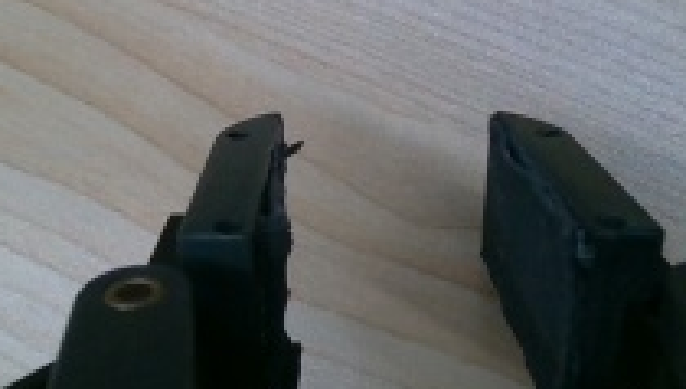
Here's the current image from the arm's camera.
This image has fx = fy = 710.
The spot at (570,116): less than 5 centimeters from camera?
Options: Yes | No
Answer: No
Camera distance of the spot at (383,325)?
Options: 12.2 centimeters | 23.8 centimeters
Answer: 12.2 centimeters
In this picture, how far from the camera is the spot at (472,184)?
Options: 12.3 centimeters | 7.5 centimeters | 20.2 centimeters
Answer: 12.3 centimeters
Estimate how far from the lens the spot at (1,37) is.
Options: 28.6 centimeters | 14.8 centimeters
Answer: 14.8 centimeters
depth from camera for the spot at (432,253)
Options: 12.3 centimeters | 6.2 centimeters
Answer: 12.3 centimeters
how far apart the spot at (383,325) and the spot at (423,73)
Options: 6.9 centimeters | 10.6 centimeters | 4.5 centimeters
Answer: 4.5 centimeters
